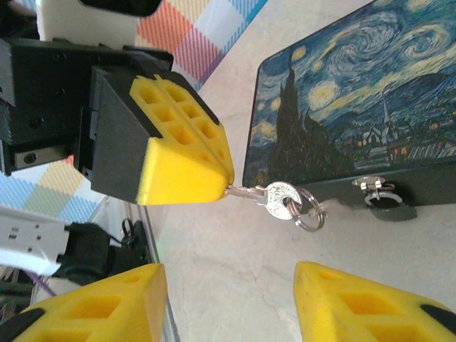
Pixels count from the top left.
Suppose a radar at the camera lens pinged once. Would the echo off the key at [279, 198] arrive before the echo off the tiny dark padlock at [385, 203]? yes
If this photo is mirrored horizontally, which side of the tiny dark padlock at [385, 203] will the key at [279, 198] be on, left or right? right
If the photo is flipped horizontally, on which side of the tiny dark padlock at [385, 203] would the key at [279, 198] appear: left or right? right
Is it true that the tiny dark padlock at [385, 203] is closer to the camera than the key at [279, 198]? no
